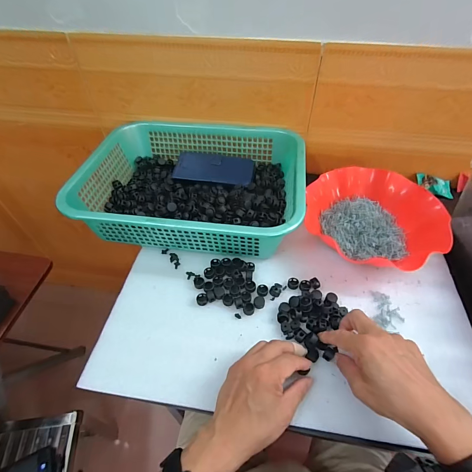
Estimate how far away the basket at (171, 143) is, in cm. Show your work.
Endpoints: (61, 188), (305, 213)
Physical size: about 45.4 cm
Apparent size = sqrt((305 - 61)^2 + (213 - 188)^2) = 245 px
Focal length: about 300 px
Depth = focal length * physical size / apparent size = 300 * 45.4 / 245 = 55.6 cm
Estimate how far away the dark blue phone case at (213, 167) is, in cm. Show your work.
Endpoints: (175, 164), (253, 172)
Physical size: about 15.6 cm
Apparent size = sqrt((253 - 175)^2 + (172 - 164)^2) = 78 px
Depth = focal length * physical size / apparent size = 300 * 15.6 / 78 = 60.0 cm
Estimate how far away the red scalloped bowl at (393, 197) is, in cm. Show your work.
Endpoints: (306, 205), (452, 230)
Physical size: about 25.8 cm
Apparent size = sqrt((452 - 306)^2 + (230 - 205)^2) = 148 px
Depth = focal length * physical size / apparent size = 300 * 25.8 / 148 = 52.3 cm
